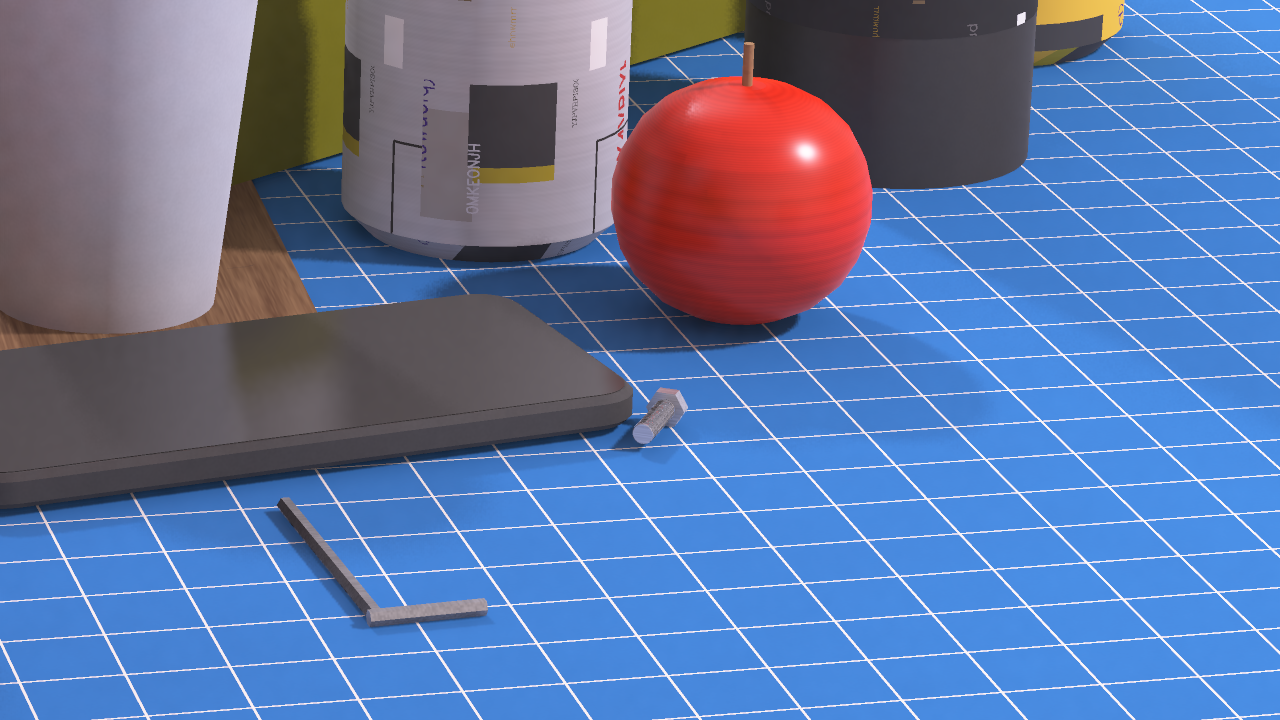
(1) Where along the depth axis is the bolt @ 660,414, counting from the camera? [metres] Return JSON.
Solution: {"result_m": 1.22}
(2) Where along the depth axis is the hex key @ 362,595, counting from the camera? [metres] Return JSON.
Solution: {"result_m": 1.12}
(3) Where along the depth axis is the spot at pixel 258,356, counting from the camera? [metres] Return JSON.
Solution: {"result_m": 1.24}
(4) Where along the depth axis is the spot at pixel 420,323, counting from the camera? [metres] Return JSON.
Solution: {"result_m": 1.26}
(5) Where along the depth axis is the spot at pixel 364,442, counting from the camera? [metres] Return JSON.
Solution: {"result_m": 1.20}
(6) Where along the depth axis is the spot at pixel 433,197, counting from the camera? [metres] Return JSON.
Solution: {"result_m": 1.33}
(7) Between the hex key @ 362,595 and the spot at pixel 430,251, how far is it? [metres] Return JSON.
Solution: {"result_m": 0.23}
(8) Is the camera more than 0.8 meters away from the spot at pixel 430,251? Return JSON.
Solution: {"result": true}
